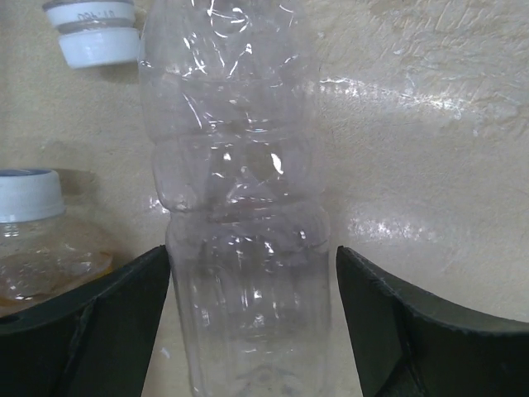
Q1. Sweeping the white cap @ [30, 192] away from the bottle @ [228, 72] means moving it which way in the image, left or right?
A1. Left

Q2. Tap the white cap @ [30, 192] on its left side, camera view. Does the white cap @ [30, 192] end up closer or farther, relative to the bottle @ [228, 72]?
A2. Closer

